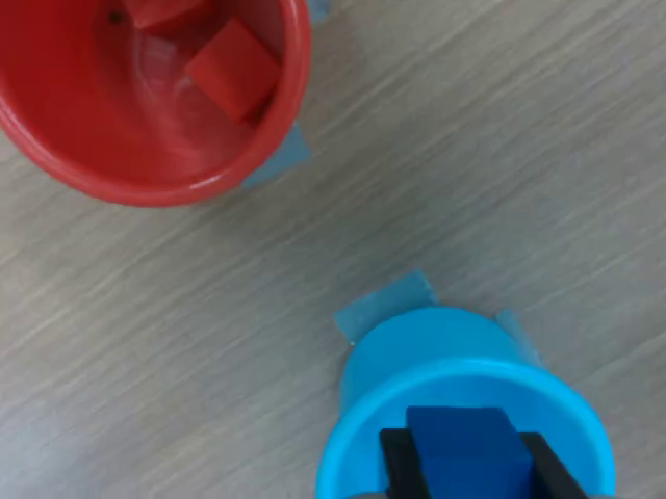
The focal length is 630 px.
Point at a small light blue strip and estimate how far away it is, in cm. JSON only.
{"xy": [410, 293], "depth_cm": 27.3}
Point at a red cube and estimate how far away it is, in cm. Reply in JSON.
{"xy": [234, 70], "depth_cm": 21.9}
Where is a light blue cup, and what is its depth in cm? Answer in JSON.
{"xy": [438, 356], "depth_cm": 20.5}
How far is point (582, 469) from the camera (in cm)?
22.8
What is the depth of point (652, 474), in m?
0.30
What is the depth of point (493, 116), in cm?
25.4
